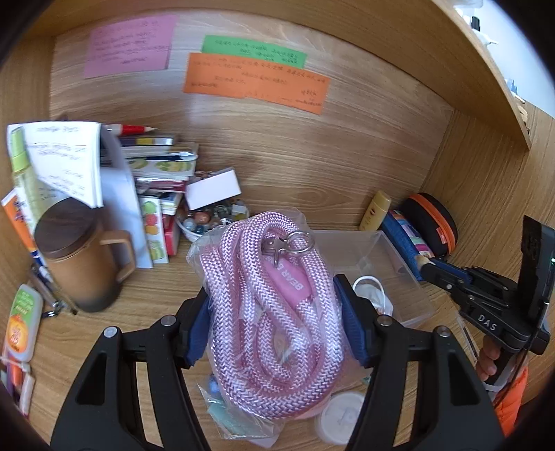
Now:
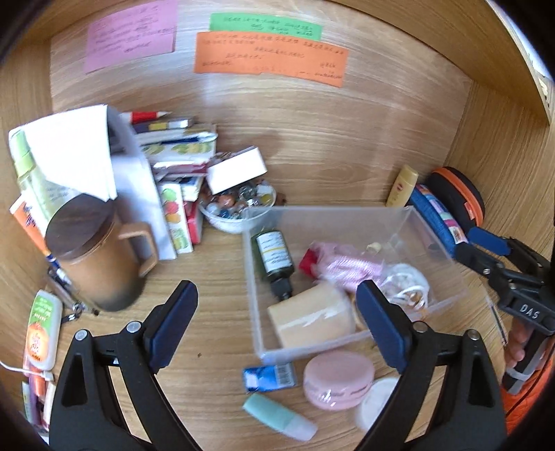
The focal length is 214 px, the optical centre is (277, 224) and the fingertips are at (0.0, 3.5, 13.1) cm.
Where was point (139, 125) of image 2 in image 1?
[127, 138]
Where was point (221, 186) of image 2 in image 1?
[198, 203]
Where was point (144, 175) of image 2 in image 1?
[128, 187]
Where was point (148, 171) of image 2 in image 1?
[132, 184]
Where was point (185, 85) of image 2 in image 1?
[173, 102]
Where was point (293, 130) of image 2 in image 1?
[271, 154]
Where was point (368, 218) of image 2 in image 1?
[339, 241]
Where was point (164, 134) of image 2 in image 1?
[150, 150]
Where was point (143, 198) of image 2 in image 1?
[125, 209]
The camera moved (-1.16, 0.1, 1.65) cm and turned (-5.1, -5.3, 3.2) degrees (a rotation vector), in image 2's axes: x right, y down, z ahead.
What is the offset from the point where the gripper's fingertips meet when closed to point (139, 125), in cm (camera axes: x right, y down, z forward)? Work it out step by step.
Match in image 1: (127, 138)
Lens distortion: too large to triangulate
Depth by eye ≈ 19.8 cm
Right of the camera ≈ -16.7 cm
Down from the camera ≈ -11.9 cm
From the fingertips = (right, down, depth) − fingertips = (-16.7, -11.9, 19.8) − (0.0, 3.5, 13.1) = (-16.7, -15.4, 6.7) cm
Would closing now pinch that exact spot? no
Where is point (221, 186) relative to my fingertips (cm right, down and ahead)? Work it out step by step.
Match in image 1: (198, 203)
Lens distortion: small
With the camera's turn undone = (198, 203) rotated by (5.1, 5.3, -3.2) degrees = (217, 188)
Parallax in x = 217 − 221 = -4 px, too small to triangulate
Depth by eye ≈ 25.2 cm
Right of the camera ≈ -6.8 cm
Down from the camera ≈ -4.6 cm
From the fingertips = (right, down, depth) − fingertips = (-6.8, -4.6, 25.2) − (0.0, 3.5, 13.1) = (-6.8, -8.1, 12.1) cm
Would closing now pinch that exact spot? no
